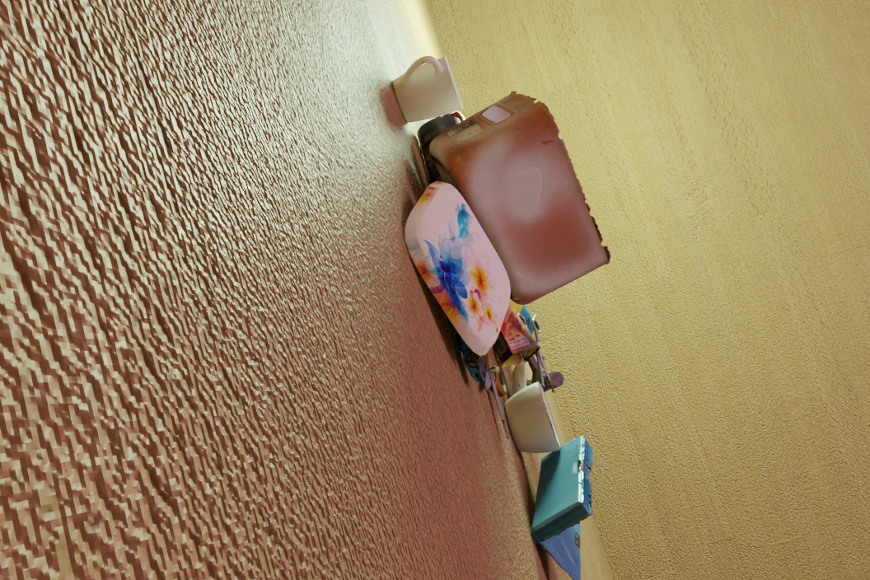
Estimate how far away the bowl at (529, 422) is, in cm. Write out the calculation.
Edge pixels: (526, 385), (546, 453)
Actual size across the view ≈ 11.3 cm
Size in pixels = √((546 - 526)² + (453 - 385)²) = 71 px
Focal length ≈ 760 px
Depth = focal length · actual size / size in pixels = 760 · 11.3 / 71 = 121.0 cm
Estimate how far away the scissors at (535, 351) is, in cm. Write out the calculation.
Edge pixels: (521, 309), (556, 387)
Actual size across the view ≈ 14.5 cm
Size in pixels = √((556 - 521)² + (387 - 309)²) = 85 px
Depth = focal length · actual size / size in pixels = 760 · 14.5 / 85 = 129.6 cm
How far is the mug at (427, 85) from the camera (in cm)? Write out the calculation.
Edge pixels: (420, 58), (440, 116)
Actual size across the view ≈ 9.3 cm
Size in pixels = √((440 - 420)² + (116 - 58)²) = 61 px
Depth = focal length · actual size / size in pixels = 760 · 9.3 / 61 = 115.9 cm
